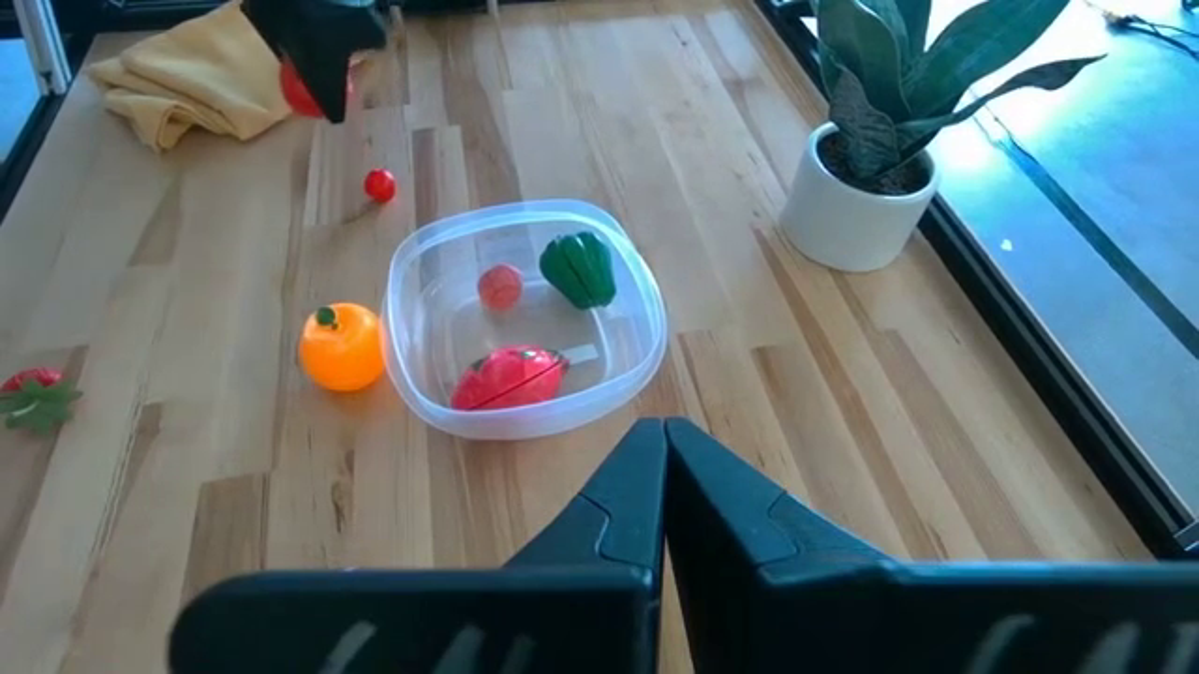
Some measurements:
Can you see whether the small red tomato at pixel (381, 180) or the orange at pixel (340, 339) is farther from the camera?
The small red tomato.

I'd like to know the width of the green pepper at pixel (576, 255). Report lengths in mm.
About 57 millimetres.

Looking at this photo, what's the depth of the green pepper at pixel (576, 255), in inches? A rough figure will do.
About 16 inches.

